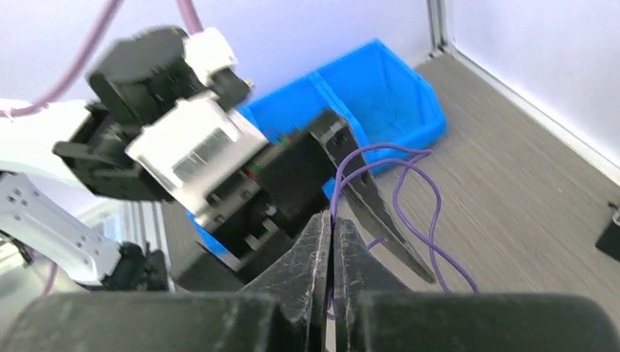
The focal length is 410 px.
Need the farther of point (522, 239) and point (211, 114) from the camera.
Point (522, 239)
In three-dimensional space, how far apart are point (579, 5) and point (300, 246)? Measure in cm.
63.9 centimeters
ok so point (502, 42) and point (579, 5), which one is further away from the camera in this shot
Point (502, 42)
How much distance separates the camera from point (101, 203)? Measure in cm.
94.4 centimeters
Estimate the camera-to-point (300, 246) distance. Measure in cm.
11.1 centimeters
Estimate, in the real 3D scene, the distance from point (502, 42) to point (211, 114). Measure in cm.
73.5 centimeters
